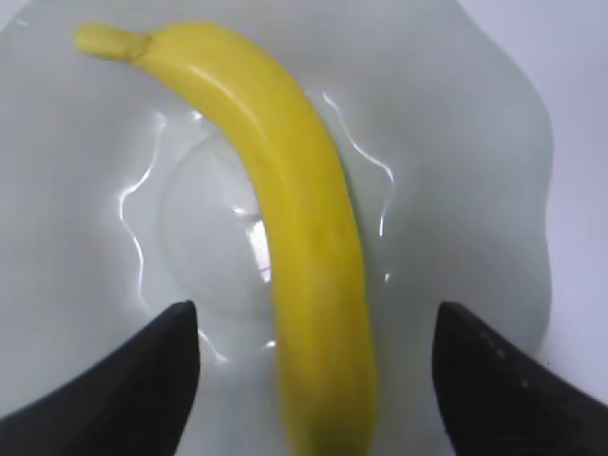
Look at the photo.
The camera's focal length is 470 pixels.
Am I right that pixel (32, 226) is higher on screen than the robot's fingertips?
yes
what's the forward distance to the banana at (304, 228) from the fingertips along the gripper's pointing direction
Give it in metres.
0.053
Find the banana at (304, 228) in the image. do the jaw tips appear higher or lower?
lower
